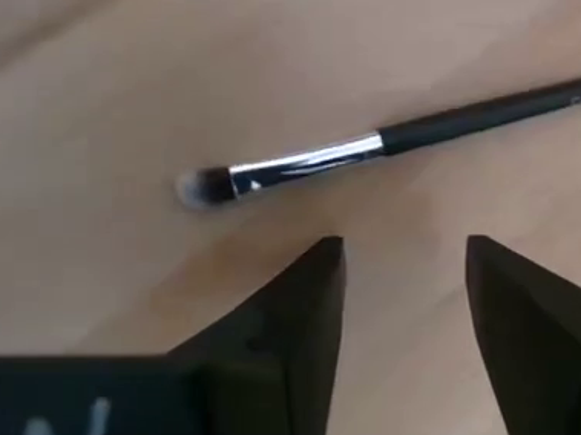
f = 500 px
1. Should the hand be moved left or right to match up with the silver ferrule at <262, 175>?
Pretty sure it's left.
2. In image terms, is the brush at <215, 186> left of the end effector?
yes
